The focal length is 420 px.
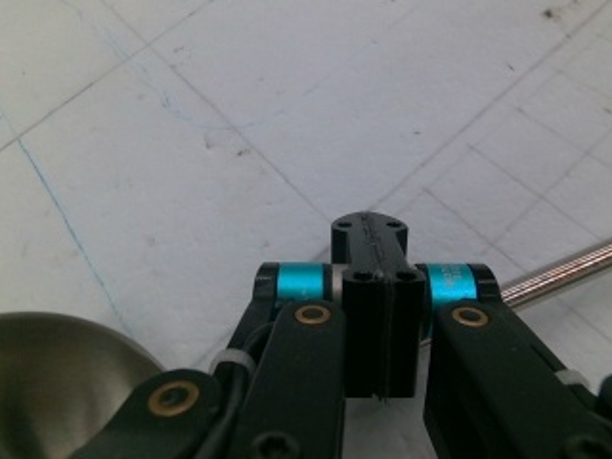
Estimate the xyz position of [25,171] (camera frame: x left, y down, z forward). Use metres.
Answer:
(0.107, -0.022, 0.162)

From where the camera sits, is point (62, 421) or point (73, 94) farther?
point (73, 94)

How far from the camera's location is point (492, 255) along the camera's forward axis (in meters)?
0.107

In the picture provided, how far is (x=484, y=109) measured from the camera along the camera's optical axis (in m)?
0.127

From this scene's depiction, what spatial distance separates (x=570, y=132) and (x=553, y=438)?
0.103m

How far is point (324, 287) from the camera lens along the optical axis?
79 mm

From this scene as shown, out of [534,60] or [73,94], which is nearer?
[534,60]

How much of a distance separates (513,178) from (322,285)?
0.071 m

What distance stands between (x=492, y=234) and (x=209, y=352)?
0.083m

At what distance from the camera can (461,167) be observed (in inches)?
4.74

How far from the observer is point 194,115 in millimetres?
155

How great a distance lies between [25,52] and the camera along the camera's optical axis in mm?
197

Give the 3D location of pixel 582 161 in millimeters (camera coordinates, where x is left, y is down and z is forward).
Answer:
(-78, -19, 113)

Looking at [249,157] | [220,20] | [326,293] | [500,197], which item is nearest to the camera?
[326,293]

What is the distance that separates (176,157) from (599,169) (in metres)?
0.132

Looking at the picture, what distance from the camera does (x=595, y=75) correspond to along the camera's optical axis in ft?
0.404

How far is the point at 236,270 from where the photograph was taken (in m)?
0.123
